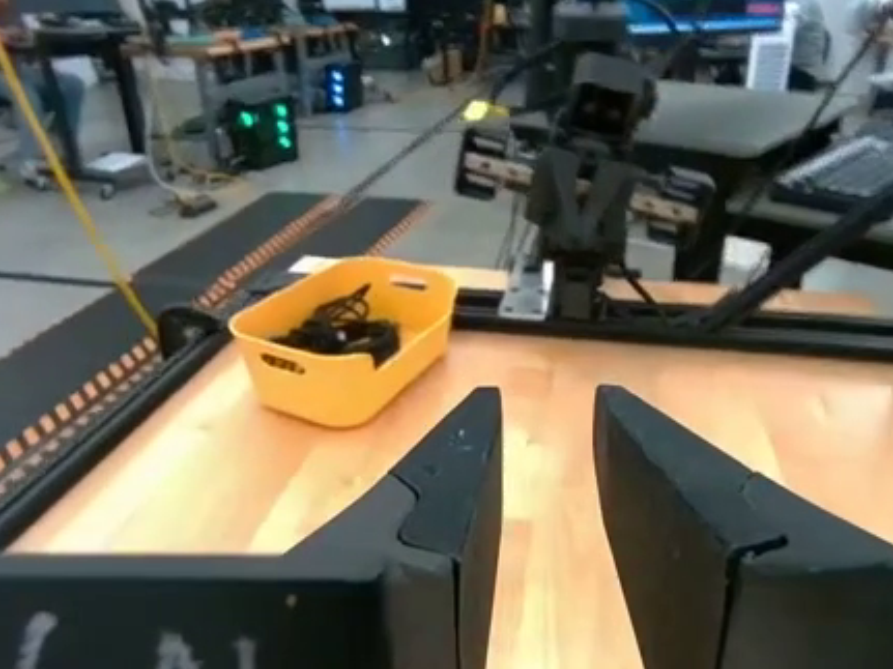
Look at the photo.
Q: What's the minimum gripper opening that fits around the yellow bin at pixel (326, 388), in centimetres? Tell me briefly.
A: The width of the yellow bin at pixel (326, 388) is 21.8 cm.
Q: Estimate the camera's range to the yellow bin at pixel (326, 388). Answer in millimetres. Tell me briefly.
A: The camera sees the yellow bin at pixel (326, 388) at a depth of 545 mm.
